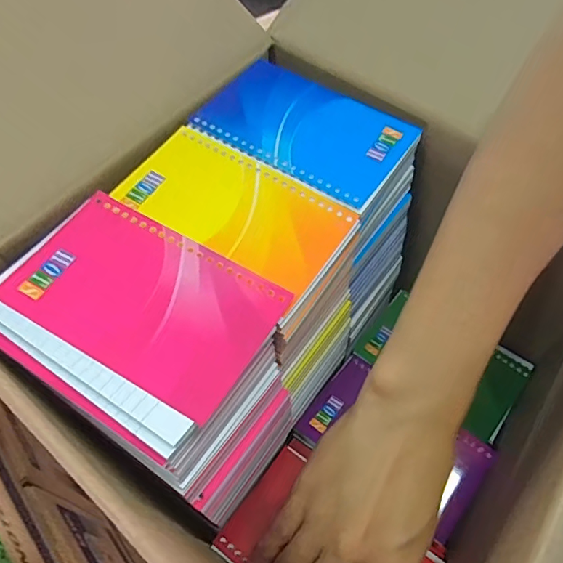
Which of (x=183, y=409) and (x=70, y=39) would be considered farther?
(x=70, y=39)

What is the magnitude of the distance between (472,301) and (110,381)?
171 millimetres

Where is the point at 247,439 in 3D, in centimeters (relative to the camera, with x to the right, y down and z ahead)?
(-1.9, 8.8, 27.1)

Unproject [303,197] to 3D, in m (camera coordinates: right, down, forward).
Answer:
(0.013, -0.048, 0.289)

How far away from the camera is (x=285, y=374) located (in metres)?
0.281

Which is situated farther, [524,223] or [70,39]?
[70,39]

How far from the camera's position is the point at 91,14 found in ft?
1.136

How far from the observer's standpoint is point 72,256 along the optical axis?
0.864 feet

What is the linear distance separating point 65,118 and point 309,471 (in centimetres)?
26.6

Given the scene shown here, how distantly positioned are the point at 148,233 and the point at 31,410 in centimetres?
10.4

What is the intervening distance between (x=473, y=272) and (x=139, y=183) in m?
0.193

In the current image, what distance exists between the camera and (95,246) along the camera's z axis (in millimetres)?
267

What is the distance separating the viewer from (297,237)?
0.275 metres

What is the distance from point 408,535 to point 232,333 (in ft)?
0.418

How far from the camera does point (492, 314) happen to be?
0.230m

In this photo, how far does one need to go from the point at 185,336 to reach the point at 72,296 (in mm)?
61

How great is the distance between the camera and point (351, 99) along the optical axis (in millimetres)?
333

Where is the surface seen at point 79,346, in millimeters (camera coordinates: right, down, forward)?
(-94, 31, 234)

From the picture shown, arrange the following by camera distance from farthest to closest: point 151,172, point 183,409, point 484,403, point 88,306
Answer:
point 484,403 > point 151,172 > point 88,306 > point 183,409

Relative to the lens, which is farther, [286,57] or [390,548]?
[286,57]

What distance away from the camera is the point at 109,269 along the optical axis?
260 mm

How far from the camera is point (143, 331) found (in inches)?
9.44

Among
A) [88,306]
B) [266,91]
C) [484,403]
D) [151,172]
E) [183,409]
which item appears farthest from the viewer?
[484,403]
